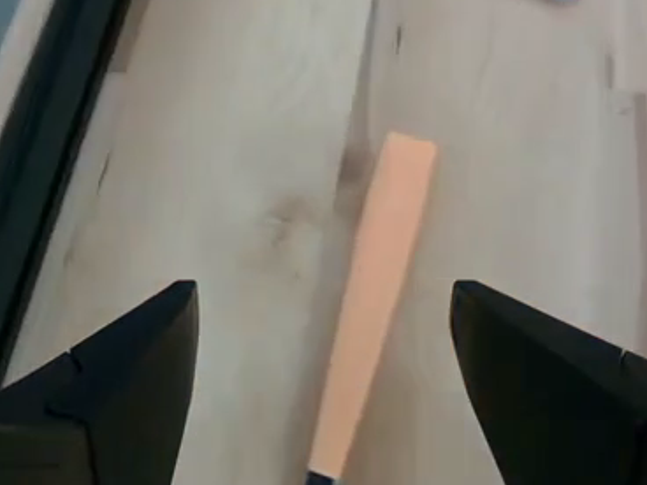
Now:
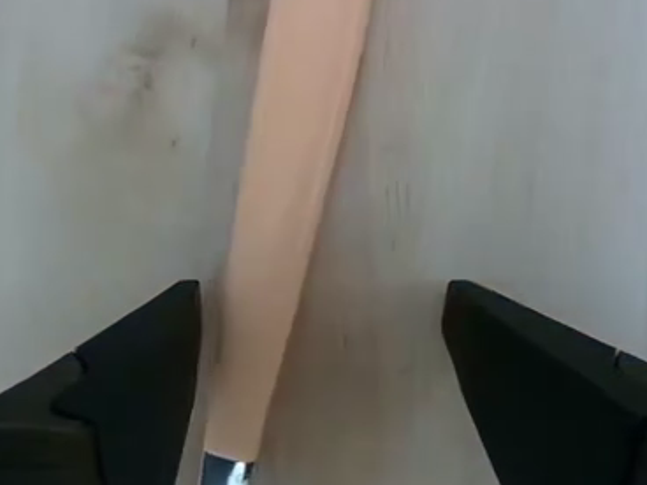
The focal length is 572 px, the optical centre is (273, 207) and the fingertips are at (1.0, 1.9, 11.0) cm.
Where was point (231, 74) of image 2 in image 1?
[335, 240]
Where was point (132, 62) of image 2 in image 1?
[272, 222]
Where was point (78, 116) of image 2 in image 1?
[234, 253]
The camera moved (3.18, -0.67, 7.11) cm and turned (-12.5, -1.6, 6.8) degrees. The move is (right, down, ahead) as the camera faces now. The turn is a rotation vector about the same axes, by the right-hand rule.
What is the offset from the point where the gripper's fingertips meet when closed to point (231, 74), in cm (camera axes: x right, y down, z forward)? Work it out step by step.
Same point in image 1: (335, 240)
Lens distortion: small
With the camera's turn undone = (335, 240) rotated by (12.5, 1.6, -6.8) degrees = (348, 106)
Shift in x = 348 - 231 = 117 px
Pixels from centre = 348 - 273 = 75 px
Depth = (focal length * move right - pixels from centre * move ahead) / shift = (572 * 3.18 - 75 * 7.11) / 117 = (1818.96 - 533.25) / 117 = 1285.71 / 117 = 11.0 cm
Right of the camera = (x - centre x) * depth / focal length = (231 - 273) * 11.0 / 572 = -0.8 cm
Down from the camera = (y - centre y) * depth / focal length = (74 - 207) * 11.0 / 572 = -2.6 cm
Offset = (right, down, depth) - fingertips = (-0.8, -2.6, 11.0) - (1.0, 1.9, 11.0) = (-1.8, -4.5, 0.0) cm
If I closed now, would that point be between the fingertips? no
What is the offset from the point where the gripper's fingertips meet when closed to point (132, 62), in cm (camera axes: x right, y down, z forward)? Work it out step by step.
Same point in image 1: (272, 222)
Lens distortion: small
With the camera's turn undone = (272, 222) rotated by (12.5, 1.6, -6.8) degrees = (282, 95)
Shift in x = 282 - 132 = 150 px
Pixels from centre = 282 - 273 = 9 px
Depth = (focal length * move right - pixels from centre * move ahead) / shift = (572 * 3.18 - 9 * 7.11) / 150 = (1818.96 - 63.99) / 150 = 1754.97 / 150 = 11.7 cm
Right of the camera = (x - centre x) * depth / focal length = (132 - 273) * 11.7 / 572 = -2.9 cm
Down from the camera = (y - centre y) * depth / focal length = (62 - 207) * 11.7 / 572 = -3.0 cm
Offset = (right, down, depth) - fingertips = (-2.9, -3.0, 11.7) - (1.0, 1.9, 11.0) = (-3.9, -4.9, 0.7) cm
If I closed now, would that point be between the fingertips? no
